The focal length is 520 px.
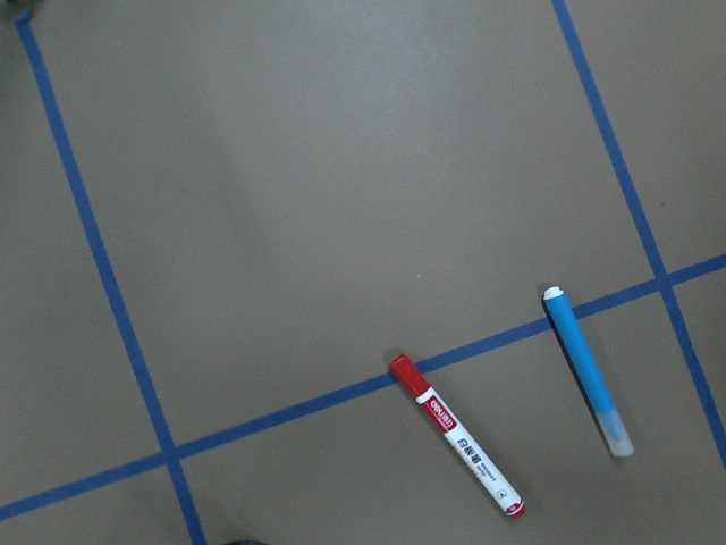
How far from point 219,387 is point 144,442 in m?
0.07

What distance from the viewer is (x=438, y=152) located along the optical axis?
400 mm

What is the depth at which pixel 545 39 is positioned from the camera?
40.7 cm

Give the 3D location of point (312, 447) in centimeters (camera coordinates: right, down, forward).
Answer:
(-3.7, 13.1, 38.6)

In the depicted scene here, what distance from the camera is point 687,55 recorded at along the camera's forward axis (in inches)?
16.10

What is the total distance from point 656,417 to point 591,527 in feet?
0.31

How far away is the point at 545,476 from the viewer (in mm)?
388

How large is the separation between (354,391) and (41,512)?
0.799 ft

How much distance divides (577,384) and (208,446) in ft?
0.91

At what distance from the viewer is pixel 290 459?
0.39m

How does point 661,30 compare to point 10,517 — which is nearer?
point 10,517

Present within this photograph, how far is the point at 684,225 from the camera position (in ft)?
1.32

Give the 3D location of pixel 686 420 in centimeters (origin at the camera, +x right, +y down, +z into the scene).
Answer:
(24.4, 11.3, 39.3)

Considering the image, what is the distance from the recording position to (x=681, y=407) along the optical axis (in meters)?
0.39

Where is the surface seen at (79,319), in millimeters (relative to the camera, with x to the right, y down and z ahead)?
(-210, 36, 387)

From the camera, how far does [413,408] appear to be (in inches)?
15.33

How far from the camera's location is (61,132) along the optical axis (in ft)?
1.29

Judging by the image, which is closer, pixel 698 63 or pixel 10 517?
pixel 10 517

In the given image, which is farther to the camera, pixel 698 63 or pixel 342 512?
pixel 698 63

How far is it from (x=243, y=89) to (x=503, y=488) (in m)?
0.35

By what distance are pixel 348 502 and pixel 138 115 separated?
1.081ft
